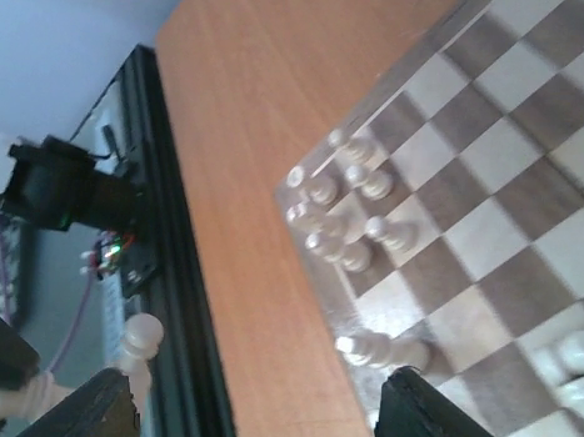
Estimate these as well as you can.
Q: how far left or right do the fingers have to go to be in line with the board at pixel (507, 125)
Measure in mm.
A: Should be 121 millimetres right.
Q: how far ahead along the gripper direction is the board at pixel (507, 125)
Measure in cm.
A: Around 16.5 centimetres forward.
